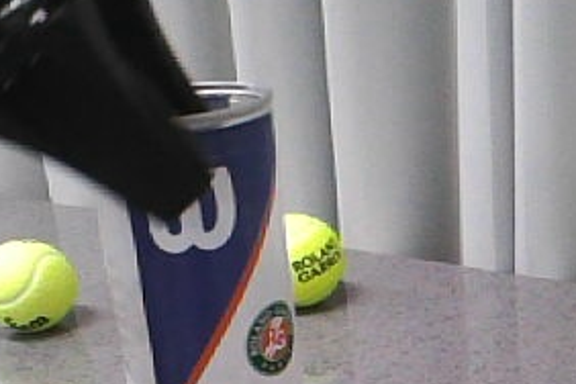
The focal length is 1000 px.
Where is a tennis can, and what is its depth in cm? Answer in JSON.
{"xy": [203, 278], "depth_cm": 36.5}
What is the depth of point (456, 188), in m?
0.779
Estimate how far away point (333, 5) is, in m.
0.740
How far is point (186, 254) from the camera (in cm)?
36.0
